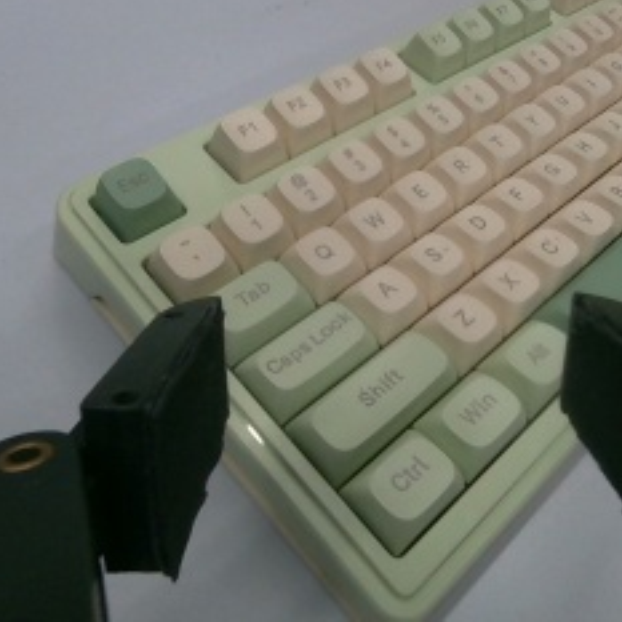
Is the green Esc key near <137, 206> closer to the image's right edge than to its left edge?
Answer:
no
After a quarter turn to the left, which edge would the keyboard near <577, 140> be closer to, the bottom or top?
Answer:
top
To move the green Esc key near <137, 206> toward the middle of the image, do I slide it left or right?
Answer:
right
